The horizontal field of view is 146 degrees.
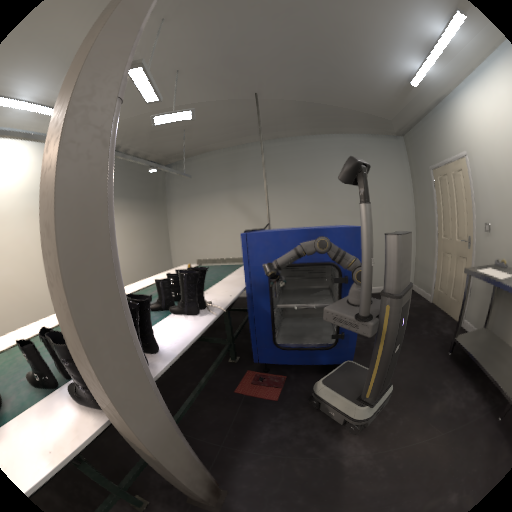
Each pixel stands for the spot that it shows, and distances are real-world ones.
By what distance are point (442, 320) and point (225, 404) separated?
2671 millimetres

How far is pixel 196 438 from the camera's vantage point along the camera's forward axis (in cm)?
87.2

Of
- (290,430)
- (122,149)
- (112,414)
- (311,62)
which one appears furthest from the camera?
(122,149)

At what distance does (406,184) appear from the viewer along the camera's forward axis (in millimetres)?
2628

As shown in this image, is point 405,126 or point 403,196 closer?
point 405,126

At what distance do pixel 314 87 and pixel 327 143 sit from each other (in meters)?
1.40

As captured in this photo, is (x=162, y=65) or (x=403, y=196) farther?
(x=403, y=196)

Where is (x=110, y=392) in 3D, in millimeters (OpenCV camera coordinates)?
(-280, 262, 248)

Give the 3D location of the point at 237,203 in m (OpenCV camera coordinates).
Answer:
(-0.325, -0.922, 3.430)

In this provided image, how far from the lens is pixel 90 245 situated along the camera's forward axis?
0.27m

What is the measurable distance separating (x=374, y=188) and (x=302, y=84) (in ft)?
6.78

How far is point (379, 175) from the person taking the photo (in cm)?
274.2

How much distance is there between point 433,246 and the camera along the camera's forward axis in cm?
218.1

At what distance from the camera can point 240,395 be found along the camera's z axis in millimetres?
1305

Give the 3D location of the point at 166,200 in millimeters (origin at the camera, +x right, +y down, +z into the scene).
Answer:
(-1865, -1157, 3785)

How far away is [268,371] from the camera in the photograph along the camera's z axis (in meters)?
1.58

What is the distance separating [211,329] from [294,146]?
10.294ft

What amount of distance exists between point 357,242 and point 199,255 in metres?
3.12

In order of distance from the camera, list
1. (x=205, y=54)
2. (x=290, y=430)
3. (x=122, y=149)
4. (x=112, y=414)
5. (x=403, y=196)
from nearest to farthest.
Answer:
(x=112, y=414) → (x=290, y=430) → (x=205, y=54) → (x=122, y=149) → (x=403, y=196)

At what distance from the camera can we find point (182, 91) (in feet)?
4.91

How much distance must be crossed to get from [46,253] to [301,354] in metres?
1.63

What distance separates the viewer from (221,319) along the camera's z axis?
275.8cm

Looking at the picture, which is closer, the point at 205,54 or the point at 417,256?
the point at 205,54
